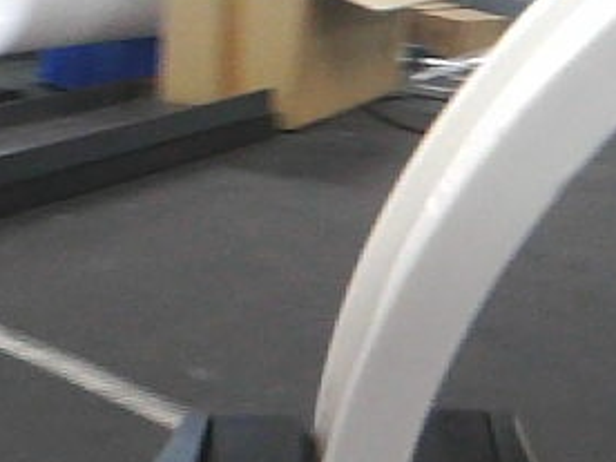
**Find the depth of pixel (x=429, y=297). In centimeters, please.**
About 9.1 cm

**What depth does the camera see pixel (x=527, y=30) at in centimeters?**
About 10.3 cm

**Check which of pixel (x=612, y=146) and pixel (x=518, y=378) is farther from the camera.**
Pixel (x=612, y=146)

